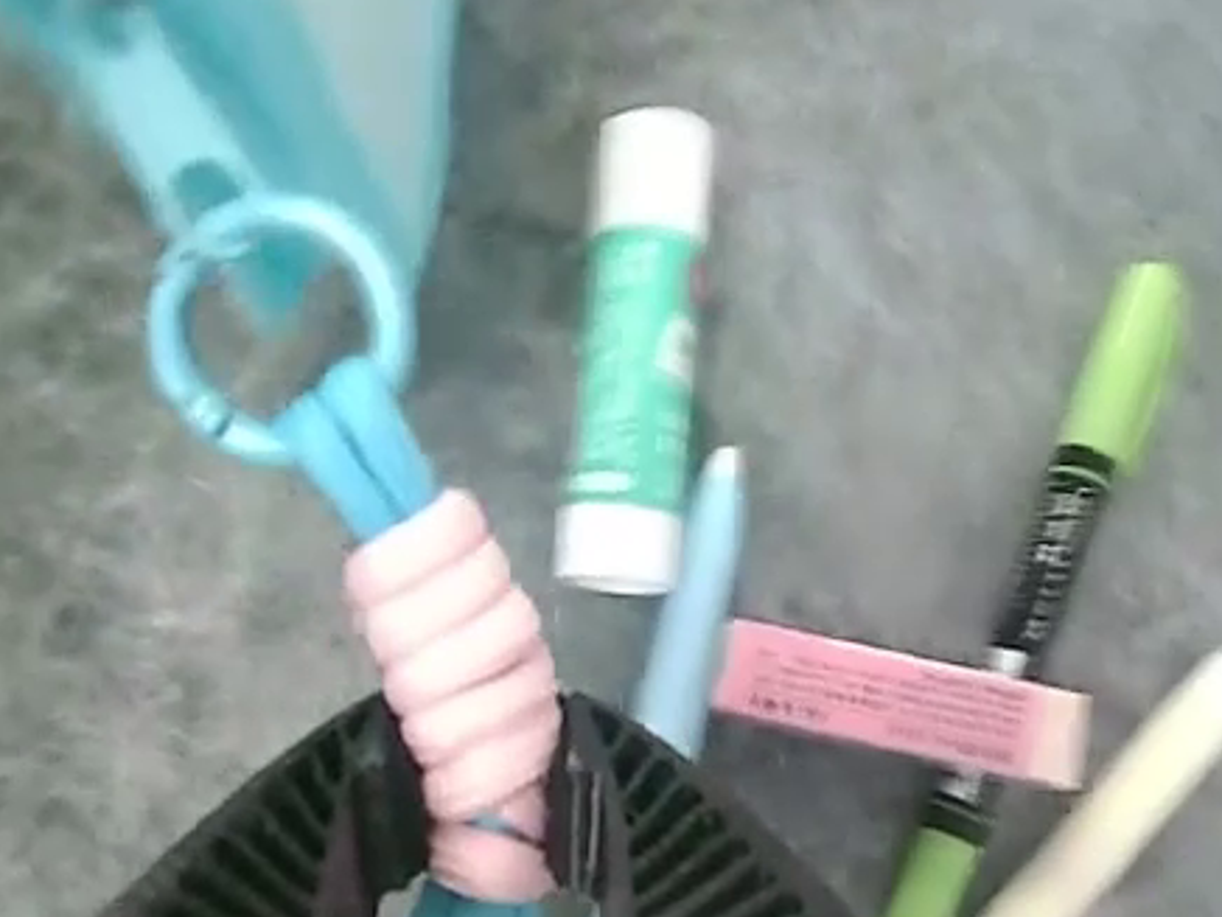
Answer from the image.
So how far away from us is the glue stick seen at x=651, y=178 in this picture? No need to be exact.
It's about 21cm away.
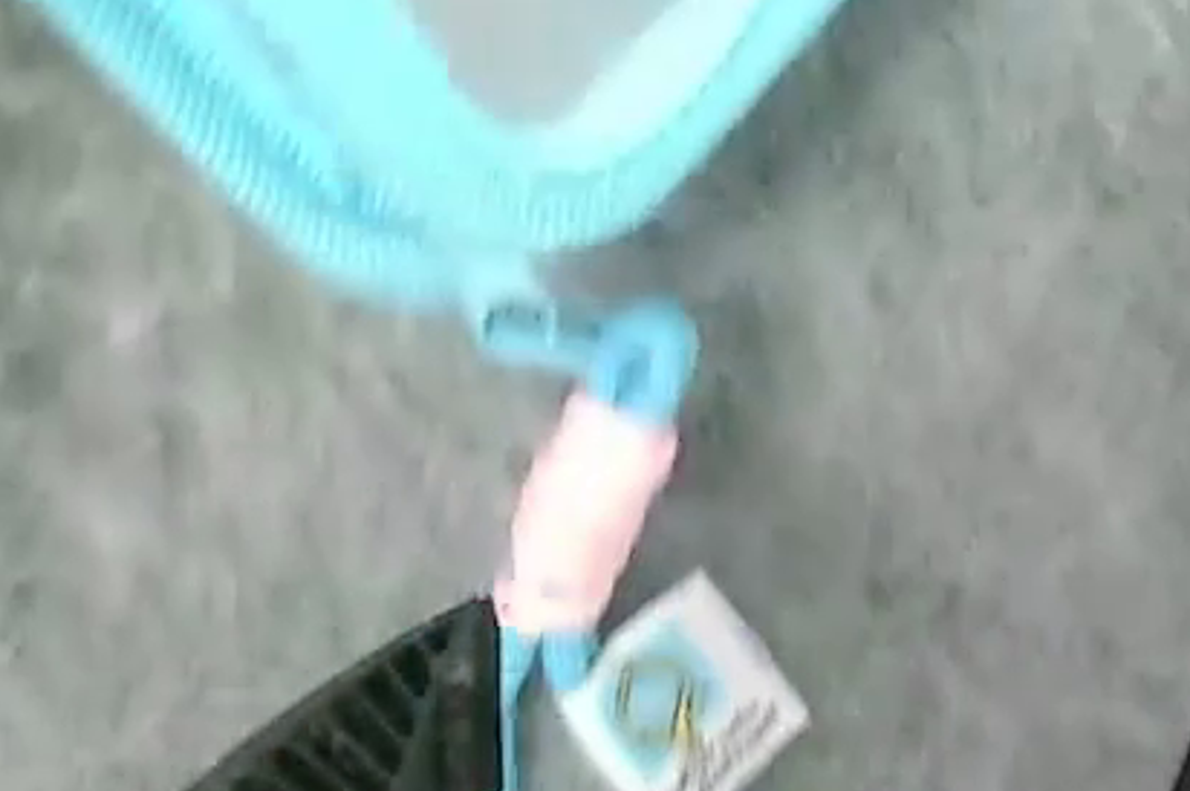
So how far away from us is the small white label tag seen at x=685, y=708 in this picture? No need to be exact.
It's about 19cm away.
